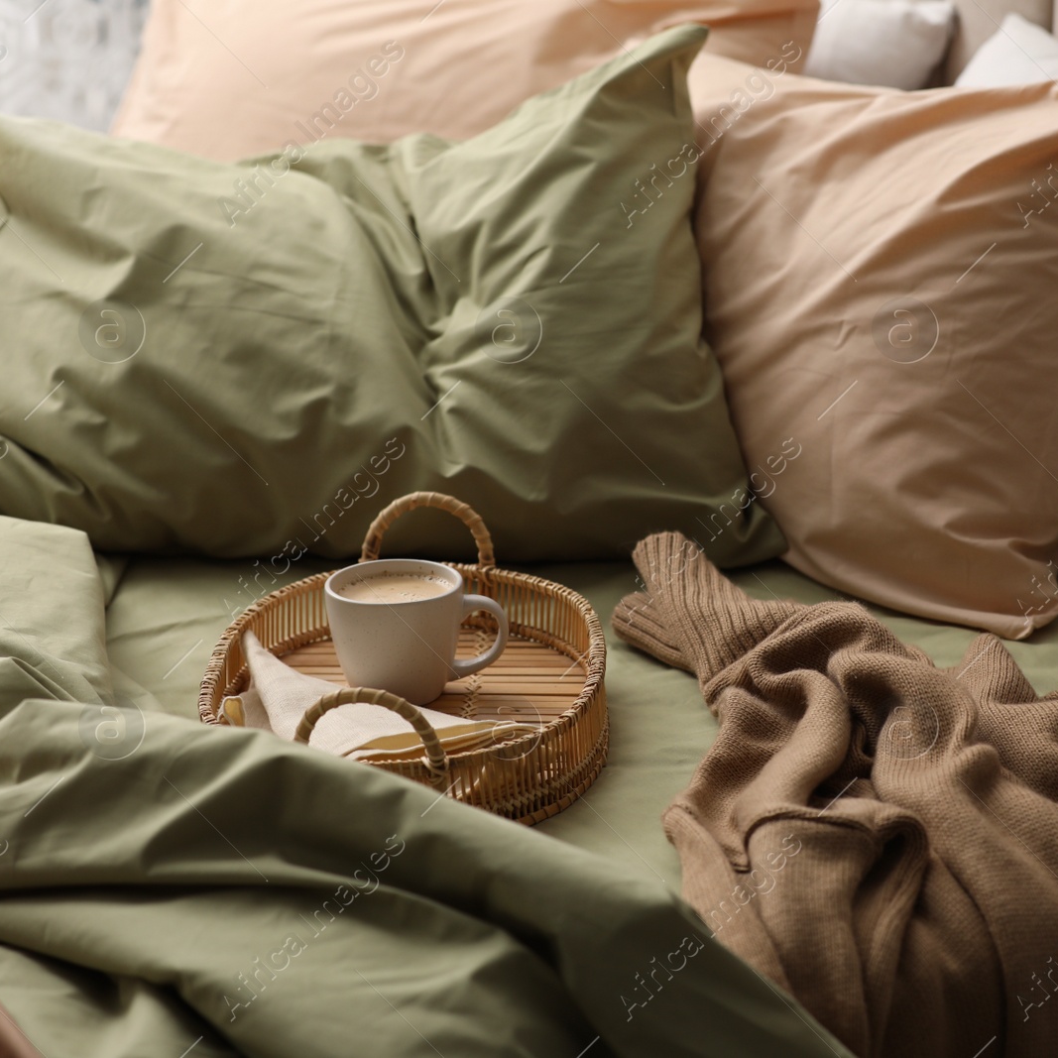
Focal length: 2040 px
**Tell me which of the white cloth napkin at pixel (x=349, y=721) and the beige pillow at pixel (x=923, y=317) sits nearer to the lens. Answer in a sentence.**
Between the white cloth napkin at pixel (x=349, y=721) and the beige pillow at pixel (x=923, y=317), the one more in the foreground is the white cloth napkin.

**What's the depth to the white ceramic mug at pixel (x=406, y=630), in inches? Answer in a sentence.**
In camera coordinates, the white ceramic mug at pixel (x=406, y=630) has a depth of 54.3 inches.

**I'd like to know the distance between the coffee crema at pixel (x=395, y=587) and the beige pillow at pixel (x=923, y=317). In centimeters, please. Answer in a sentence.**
A straight line from the coffee crema at pixel (x=395, y=587) to the beige pillow at pixel (x=923, y=317) would be 47.5 centimeters long.

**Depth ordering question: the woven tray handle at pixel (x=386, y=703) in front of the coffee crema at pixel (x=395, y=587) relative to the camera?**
Yep

